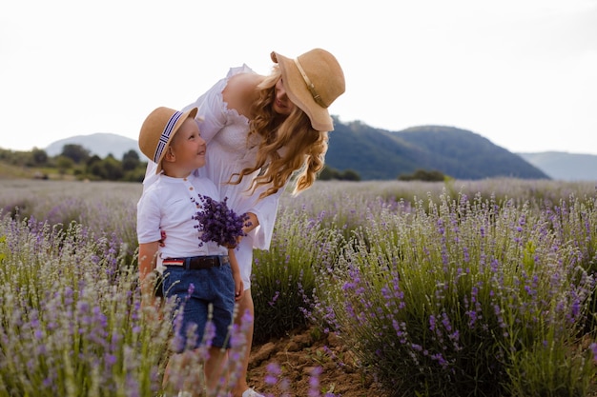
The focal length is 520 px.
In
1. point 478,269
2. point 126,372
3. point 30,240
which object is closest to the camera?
point 126,372

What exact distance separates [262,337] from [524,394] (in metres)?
2.18

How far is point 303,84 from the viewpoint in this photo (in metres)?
2.74

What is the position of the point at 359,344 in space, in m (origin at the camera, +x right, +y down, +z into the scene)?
(0.34, 0.81, 2.87)

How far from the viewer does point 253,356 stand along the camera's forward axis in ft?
11.8

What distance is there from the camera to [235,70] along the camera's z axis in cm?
302

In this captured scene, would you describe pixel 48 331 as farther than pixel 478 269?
No

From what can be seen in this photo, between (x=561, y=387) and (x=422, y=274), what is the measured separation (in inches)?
29.6

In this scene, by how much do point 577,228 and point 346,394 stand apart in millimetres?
1897

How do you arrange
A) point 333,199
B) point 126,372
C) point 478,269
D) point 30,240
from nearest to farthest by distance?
point 126,372
point 478,269
point 30,240
point 333,199

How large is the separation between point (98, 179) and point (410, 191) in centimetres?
3430

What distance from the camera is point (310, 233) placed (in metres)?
4.27

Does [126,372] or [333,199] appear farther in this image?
[333,199]

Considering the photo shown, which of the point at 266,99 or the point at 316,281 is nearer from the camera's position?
the point at 266,99

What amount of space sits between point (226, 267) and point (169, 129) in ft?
2.41

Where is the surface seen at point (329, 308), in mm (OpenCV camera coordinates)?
(181, 646, 3020)

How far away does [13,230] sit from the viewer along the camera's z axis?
3.61 meters

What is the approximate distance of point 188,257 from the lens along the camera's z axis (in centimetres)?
245

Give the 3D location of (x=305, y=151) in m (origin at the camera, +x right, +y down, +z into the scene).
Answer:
(0.04, -0.26, 2.87)

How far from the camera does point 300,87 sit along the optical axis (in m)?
2.70

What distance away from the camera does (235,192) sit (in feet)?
9.47

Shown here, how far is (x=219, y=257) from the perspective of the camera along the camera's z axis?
2.53 m

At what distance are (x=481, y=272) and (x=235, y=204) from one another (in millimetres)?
1337
